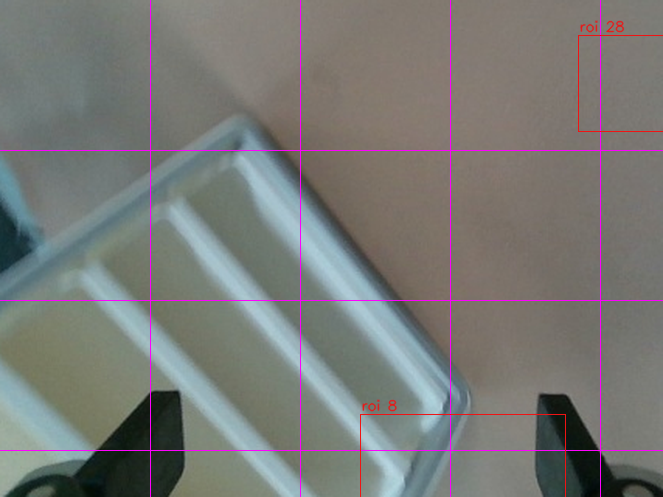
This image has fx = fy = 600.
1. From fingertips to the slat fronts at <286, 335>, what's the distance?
About 9.8 inches
